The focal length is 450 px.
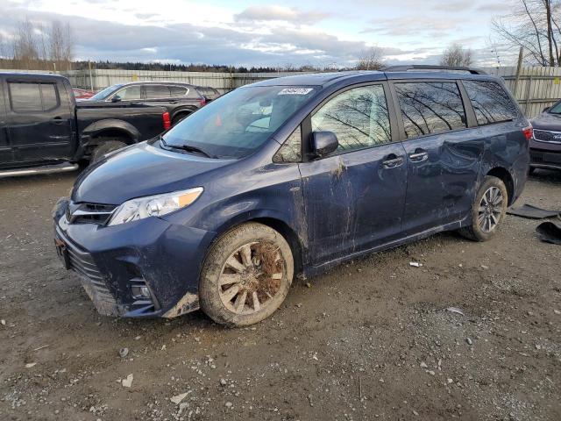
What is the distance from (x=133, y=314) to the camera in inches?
115

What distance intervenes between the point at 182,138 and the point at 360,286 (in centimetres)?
202

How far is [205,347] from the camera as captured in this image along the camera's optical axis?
9.98ft

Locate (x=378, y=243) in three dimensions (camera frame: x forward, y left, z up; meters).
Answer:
(3.92, -0.85, -0.29)

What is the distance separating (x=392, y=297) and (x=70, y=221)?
8.42 feet

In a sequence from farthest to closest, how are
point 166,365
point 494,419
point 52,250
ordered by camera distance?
point 52,250 > point 166,365 > point 494,419

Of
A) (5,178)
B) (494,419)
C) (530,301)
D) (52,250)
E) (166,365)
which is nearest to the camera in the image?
(494,419)

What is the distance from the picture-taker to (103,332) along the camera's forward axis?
322 centimetres

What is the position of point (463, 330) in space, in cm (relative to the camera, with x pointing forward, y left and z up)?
(328, -133, -87)

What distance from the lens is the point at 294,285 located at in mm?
3955

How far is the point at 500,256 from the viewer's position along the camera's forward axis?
4.69 m

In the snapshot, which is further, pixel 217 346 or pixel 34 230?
pixel 34 230

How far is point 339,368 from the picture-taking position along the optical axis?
9.29 ft

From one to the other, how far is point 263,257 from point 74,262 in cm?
134

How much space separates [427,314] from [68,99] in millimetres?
6831

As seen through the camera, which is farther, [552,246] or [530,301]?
[552,246]

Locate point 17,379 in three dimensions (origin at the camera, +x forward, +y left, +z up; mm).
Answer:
(2727, 1587, -1020)

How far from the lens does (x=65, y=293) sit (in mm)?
3789

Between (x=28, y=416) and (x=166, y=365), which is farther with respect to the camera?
(x=166, y=365)

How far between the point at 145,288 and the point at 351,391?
142cm

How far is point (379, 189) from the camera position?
3.74m

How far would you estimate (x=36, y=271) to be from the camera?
4.21m

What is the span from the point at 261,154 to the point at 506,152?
9.91 feet
